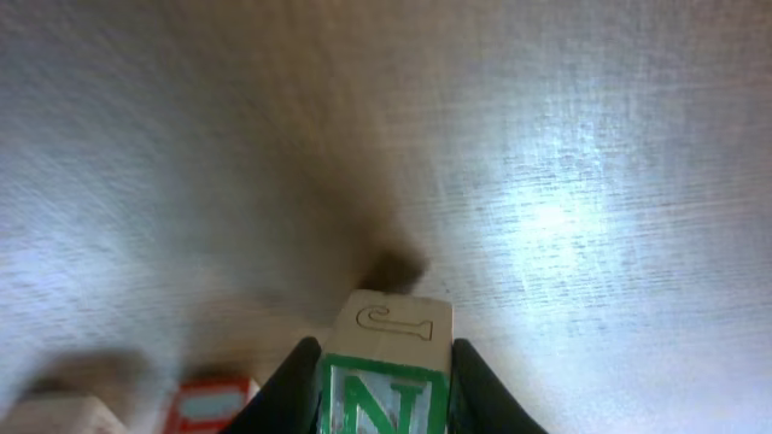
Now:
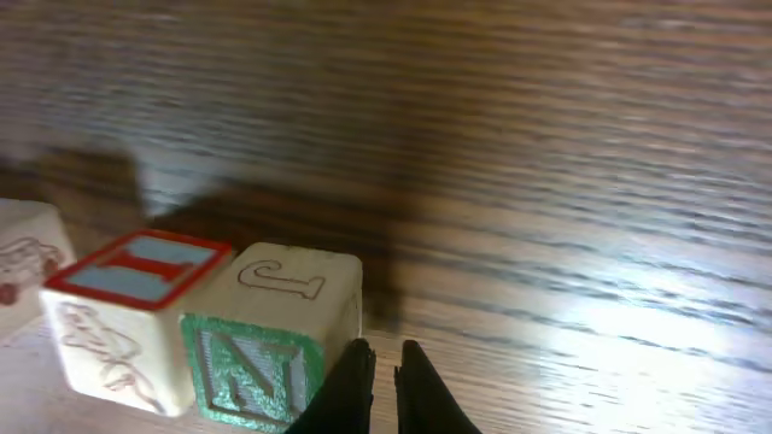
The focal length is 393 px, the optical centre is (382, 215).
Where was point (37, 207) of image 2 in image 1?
[90, 400]
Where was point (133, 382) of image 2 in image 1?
out of view
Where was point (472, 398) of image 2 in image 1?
hidden
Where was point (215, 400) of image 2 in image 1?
moved
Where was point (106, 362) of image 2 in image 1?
out of view
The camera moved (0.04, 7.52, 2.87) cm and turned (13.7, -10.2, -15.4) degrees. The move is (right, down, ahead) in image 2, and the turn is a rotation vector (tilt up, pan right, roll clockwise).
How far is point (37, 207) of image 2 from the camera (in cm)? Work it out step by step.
In image 1: (90, 400)
Lens distortion: small
Corrected for the turn = (90, 400) rotated by (-13.7, 10.2, 15.4) degrees = (111, 417)
Shift in y = 417 − 207 = 210 px
Pixels from centre = 417 − 215 = 202 px
Depth = (focal length × move down − pixels from centre × move ahead) / shift = (393 × 7.52 − 202 × 2.87) / 210 = (2955.36 − 579.74) / 210 = 2375.62 / 210 = 11.3 cm
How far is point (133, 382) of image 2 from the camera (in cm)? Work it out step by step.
In image 1: out of view, so can't triangulate
Estimated depth ≈ 8.8 cm
